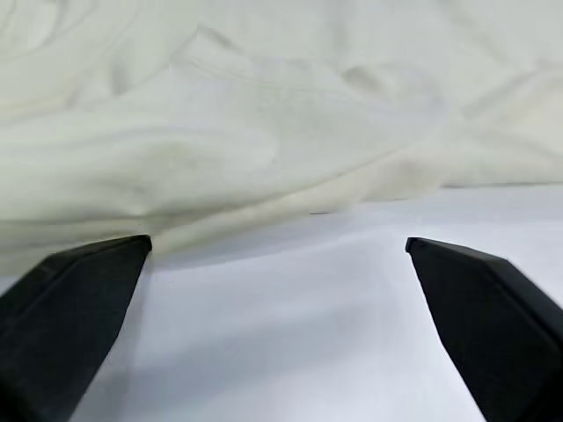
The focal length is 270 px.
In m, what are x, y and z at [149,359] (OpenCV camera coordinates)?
(-0.045, 0.046, 0.093)

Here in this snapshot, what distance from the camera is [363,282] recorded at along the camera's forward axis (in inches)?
4.53

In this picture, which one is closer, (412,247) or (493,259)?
(493,259)

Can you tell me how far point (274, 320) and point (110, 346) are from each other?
0.06 metres

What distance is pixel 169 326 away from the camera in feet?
0.32

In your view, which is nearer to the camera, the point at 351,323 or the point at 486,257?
the point at 486,257

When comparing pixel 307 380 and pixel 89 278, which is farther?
pixel 307 380

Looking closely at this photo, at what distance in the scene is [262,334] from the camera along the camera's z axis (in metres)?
0.10

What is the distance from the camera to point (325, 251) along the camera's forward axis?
0.384ft

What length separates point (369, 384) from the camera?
0.10 meters

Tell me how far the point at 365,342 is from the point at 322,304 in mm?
22

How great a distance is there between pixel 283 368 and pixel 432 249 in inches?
2.66

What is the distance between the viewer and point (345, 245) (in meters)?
0.12

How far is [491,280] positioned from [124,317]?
10.2 centimetres

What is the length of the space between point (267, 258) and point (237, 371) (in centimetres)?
4.3

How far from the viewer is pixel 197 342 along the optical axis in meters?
0.10

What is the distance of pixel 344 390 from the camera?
99 millimetres

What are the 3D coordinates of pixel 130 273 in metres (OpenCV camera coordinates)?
(-0.049, 0.016, 0.088)

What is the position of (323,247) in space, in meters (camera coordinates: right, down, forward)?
(0.019, 0.010, 0.117)

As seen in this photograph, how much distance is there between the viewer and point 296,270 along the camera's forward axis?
0.377 ft

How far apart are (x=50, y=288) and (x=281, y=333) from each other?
7.5cm
